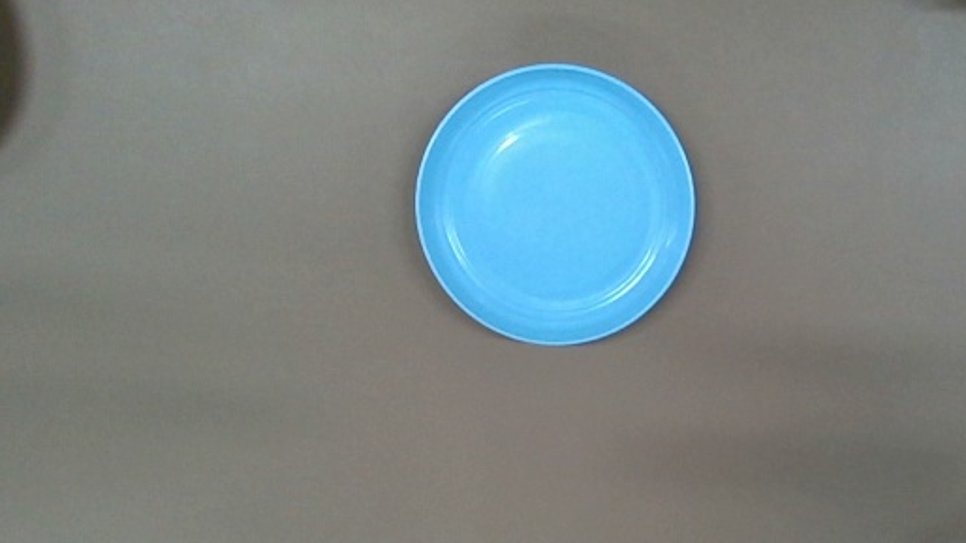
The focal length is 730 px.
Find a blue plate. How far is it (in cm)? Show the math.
Position in the image: (553, 181)
Edge pixels: (477, 88), (633, 321)
Apparent size = √((633 − 477)² + (321 − 88)²) = 280 px
Actual size ≈ 19.9 cm
Depth = focal length × actual size / apparent size = 730 × 19.9 / 280 = 51.9 cm
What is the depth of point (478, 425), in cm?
58.0
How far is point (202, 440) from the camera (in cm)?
58.0
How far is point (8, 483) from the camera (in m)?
0.59
